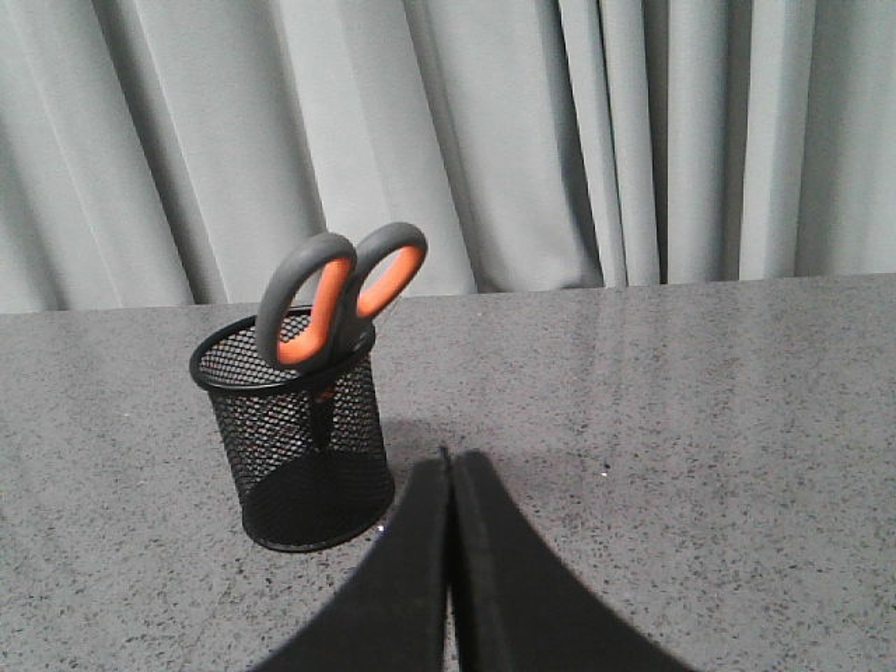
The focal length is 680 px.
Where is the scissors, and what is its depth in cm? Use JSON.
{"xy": [343, 308], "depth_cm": 28.1}
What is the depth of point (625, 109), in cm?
53.8
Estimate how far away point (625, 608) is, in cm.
28.5
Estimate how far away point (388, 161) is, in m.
0.567
